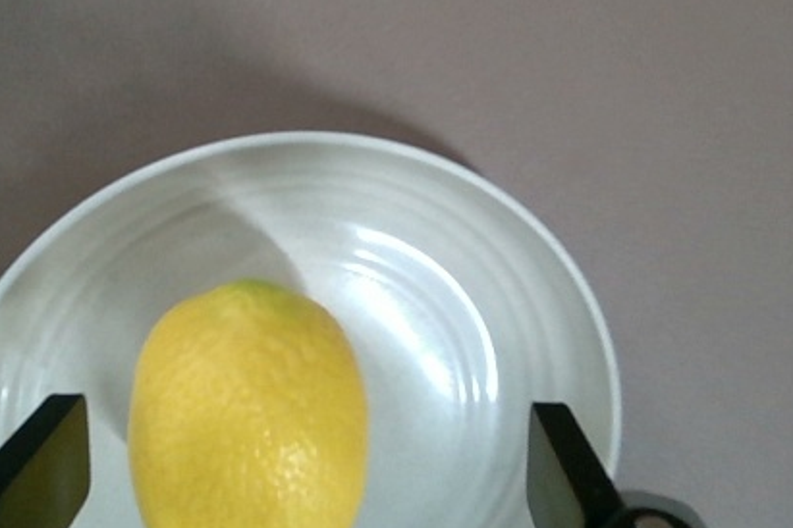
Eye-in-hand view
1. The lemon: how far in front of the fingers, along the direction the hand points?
The remaining forward travel before the fingers are even with the lemon is 8 millimetres.
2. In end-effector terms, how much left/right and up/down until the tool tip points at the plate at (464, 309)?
Centering the claw on the plate means moving it 43 millimetres right and 8 millimetres up.
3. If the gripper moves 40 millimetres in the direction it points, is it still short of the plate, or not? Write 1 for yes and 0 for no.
1
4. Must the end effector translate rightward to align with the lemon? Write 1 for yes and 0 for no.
0
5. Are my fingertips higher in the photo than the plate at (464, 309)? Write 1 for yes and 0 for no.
0.
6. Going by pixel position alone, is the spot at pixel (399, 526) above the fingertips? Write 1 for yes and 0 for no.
0.
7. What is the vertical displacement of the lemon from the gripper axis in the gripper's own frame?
The vertical component of the lemon's offset from the gripper axis, in the wrist image, is 4 millimetres up.
